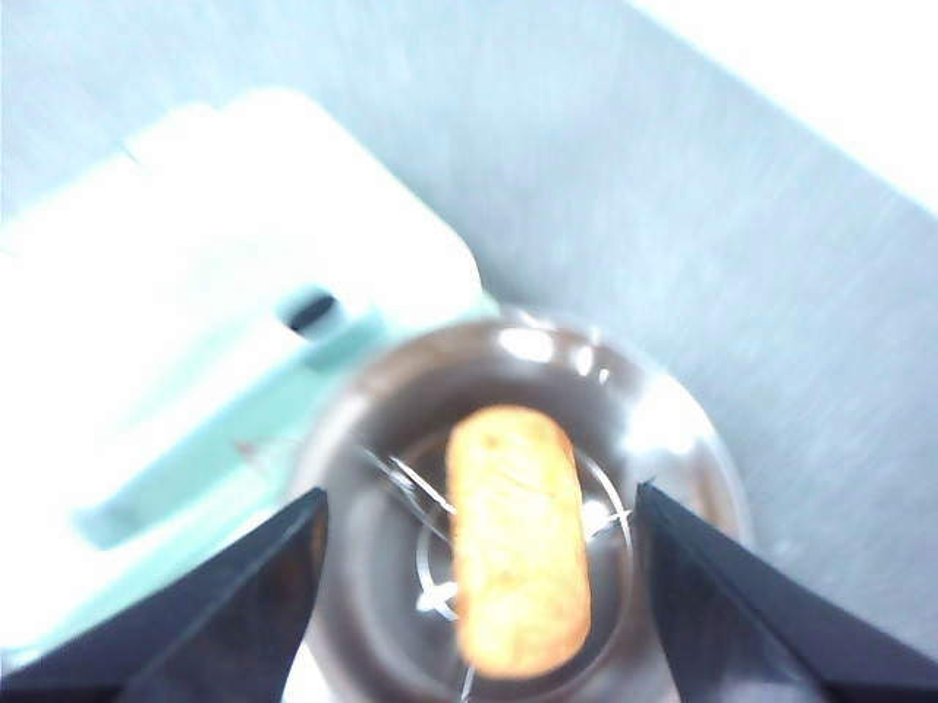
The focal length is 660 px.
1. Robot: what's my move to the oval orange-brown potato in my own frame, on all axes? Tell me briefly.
Head 10 millimetres right, 69 millimetres down and 80 millimetres forward.
